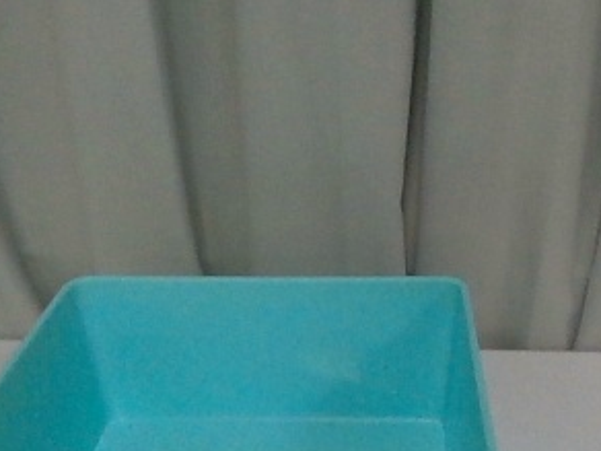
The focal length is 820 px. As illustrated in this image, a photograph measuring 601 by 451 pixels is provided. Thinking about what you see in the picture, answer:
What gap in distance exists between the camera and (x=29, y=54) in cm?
54.0

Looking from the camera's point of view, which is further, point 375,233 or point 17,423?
point 375,233

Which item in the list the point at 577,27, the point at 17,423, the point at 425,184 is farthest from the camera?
the point at 425,184

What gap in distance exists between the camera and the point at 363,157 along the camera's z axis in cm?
52.8

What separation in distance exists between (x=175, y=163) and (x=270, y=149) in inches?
2.43

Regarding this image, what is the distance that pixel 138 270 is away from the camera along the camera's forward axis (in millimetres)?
586

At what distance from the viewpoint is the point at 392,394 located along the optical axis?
511 millimetres

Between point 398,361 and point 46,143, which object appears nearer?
point 398,361

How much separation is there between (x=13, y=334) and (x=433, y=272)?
0.321m

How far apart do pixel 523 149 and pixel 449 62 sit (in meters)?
0.075

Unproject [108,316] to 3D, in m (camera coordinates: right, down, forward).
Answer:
(-0.115, 0.056, 0.506)

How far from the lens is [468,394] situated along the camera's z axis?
1.314 ft

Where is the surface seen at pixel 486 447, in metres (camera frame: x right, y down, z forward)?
(0.078, 0.093, 0.331)

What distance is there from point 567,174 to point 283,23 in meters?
0.201

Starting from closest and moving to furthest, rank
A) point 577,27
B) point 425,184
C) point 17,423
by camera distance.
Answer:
point 17,423
point 577,27
point 425,184

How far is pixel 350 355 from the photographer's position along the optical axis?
502 mm

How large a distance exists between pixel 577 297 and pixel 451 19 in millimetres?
219

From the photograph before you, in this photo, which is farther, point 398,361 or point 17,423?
point 398,361

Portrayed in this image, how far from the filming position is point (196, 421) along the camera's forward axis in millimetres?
527

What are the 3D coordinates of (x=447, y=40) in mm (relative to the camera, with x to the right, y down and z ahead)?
(87, -108, 495)

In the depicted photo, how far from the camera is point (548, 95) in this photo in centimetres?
50.6

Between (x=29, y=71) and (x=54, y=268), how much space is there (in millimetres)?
144

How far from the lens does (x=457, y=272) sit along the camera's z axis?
571mm
